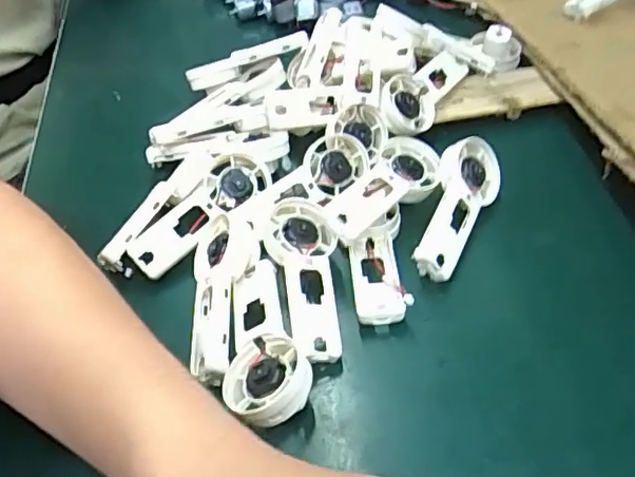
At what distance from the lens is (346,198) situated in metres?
0.320

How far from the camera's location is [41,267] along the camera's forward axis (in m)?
0.251

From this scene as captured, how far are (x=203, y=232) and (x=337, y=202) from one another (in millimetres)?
78

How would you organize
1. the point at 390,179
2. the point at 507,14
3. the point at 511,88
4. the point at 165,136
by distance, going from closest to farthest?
the point at 390,179
the point at 165,136
the point at 511,88
the point at 507,14

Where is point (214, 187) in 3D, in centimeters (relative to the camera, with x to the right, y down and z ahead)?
(-6.1, -3.0, 35.5)

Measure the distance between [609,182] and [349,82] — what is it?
176mm

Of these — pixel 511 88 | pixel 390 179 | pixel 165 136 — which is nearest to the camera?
pixel 390 179

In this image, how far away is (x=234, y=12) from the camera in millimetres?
539

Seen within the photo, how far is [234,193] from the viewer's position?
0.351m

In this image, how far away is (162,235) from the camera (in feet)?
1.096

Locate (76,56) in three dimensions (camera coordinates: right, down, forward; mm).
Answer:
(-199, -150, 494)

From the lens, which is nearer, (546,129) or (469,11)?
(546,129)

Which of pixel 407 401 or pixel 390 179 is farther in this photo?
pixel 390 179

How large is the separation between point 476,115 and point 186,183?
20.0cm

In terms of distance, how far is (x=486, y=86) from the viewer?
1.387 ft

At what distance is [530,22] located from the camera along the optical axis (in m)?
0.467

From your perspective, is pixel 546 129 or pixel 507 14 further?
pixel 507 14

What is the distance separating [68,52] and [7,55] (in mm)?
197

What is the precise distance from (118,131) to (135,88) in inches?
1.82

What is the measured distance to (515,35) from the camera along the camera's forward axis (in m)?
0.453

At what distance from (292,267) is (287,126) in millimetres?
110

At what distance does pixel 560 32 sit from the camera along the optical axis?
45.1 centimetres

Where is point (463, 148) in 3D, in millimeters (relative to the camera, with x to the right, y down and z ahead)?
(85, -52, 348)
